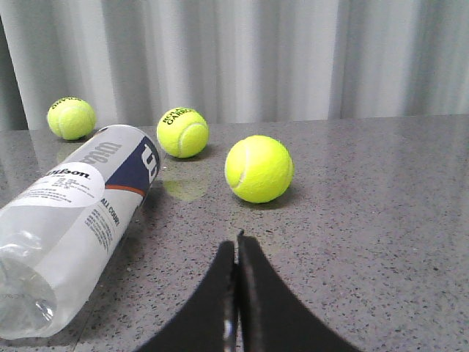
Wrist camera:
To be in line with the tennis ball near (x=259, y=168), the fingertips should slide 0.022m to the right.
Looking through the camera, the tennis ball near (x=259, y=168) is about 0.318m away.
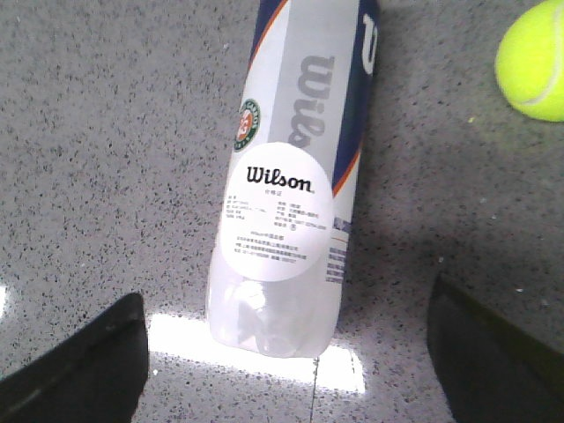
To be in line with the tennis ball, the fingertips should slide 0.116m to the right.
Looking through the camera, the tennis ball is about 0.205m away.
